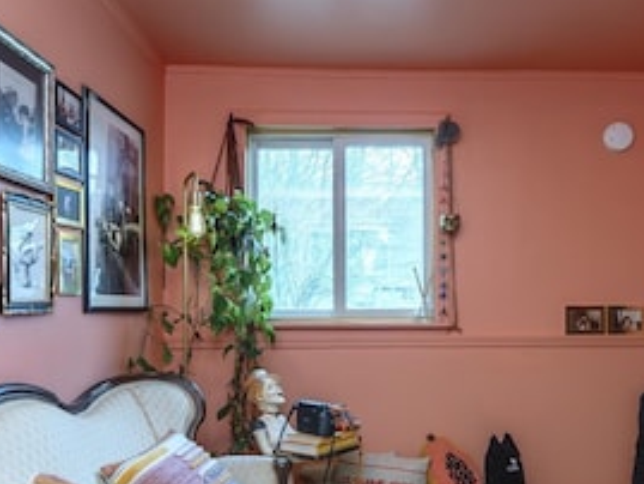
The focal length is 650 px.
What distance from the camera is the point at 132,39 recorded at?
3.05 metres

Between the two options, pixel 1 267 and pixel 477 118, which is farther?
pixel 477 118

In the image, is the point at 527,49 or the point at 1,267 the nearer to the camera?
the point at 1,267

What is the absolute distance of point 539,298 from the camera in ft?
10.2

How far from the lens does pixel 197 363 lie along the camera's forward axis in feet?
10.6

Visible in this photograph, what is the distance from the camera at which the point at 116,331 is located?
8.99 ft

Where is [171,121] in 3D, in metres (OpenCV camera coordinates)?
(-0.69, -0.56, 3.42)

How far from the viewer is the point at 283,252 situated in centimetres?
333

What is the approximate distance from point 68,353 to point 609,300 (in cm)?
239

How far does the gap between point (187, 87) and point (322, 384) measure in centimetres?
158

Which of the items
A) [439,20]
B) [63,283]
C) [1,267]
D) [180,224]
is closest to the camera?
[1,267]

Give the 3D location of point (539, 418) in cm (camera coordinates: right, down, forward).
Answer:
(108, 86, 298)

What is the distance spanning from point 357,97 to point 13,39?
161 centimetres

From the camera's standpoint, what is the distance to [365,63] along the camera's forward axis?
3.25 metres

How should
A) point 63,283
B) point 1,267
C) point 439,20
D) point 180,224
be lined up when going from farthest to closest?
point 180,224, point 439,20, point 63,283, point 1,267

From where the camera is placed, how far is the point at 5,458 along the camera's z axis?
5.51 feet

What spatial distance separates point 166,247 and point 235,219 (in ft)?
1.29

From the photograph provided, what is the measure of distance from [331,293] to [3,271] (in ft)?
5.27

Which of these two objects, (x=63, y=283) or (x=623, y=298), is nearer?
(x=63, y=283)

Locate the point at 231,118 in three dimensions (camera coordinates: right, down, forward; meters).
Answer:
(-0.40, -0.57, 3.36)

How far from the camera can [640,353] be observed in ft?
9.75

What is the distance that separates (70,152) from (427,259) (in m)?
1.62

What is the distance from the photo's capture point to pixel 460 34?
2.87m
